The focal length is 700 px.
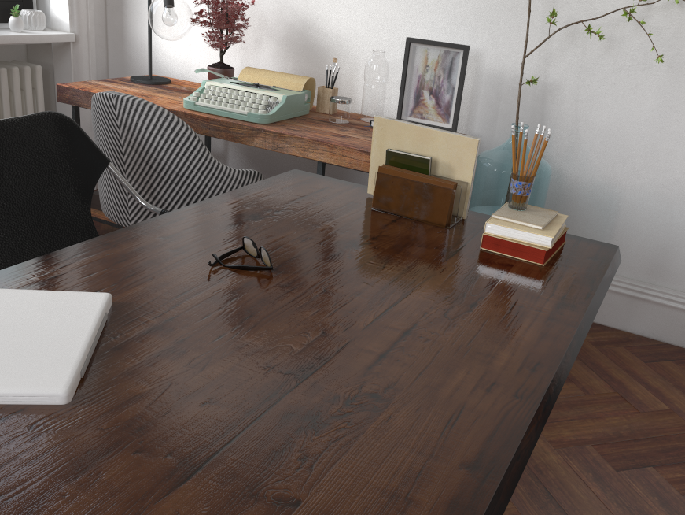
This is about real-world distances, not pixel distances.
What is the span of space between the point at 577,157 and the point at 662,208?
1.33 feet

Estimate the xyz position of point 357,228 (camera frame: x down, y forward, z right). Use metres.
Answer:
(-0.07, 1.75, 0.04)

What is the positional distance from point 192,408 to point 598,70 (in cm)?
247

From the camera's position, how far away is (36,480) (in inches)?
32.3

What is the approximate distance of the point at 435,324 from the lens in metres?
1.30

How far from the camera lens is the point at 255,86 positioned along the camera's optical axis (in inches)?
124

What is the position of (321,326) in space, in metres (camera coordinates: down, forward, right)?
(0.12, 1.25, -0.04)

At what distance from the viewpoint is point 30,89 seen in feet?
12.6

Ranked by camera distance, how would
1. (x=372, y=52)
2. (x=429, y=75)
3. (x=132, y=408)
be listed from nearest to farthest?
1. (x=132, y=408)
2. (x=429, y=75)
3. (x=372, y=52)

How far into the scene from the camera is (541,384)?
1.13m

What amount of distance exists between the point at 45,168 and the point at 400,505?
5.47ft

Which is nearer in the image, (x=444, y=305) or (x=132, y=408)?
(x=132, y=408)

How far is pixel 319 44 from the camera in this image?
3.43 metres

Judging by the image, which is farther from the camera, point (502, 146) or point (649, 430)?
point (502, 146)

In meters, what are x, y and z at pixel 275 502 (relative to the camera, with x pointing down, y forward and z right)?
(0.29, 0.82, -0.08)

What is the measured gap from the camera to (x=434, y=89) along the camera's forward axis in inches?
119

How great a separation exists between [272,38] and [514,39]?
48.7 inches

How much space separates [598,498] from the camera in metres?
2.04

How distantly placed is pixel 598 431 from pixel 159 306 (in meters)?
1.69

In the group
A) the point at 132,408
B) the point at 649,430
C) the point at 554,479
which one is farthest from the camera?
the point at 649,430

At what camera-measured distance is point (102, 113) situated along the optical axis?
2.45 m

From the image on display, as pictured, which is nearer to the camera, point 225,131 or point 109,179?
point 109,179

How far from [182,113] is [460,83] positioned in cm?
118
